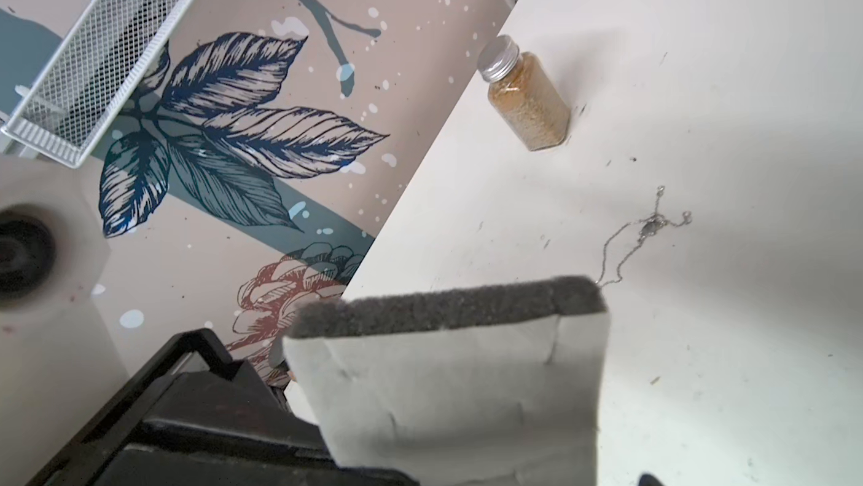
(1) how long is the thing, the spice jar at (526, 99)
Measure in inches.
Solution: roughly 5 in
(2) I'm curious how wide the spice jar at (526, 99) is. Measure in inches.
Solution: roughly 2 in
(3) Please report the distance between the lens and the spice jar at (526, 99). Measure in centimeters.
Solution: roughly 41 cm
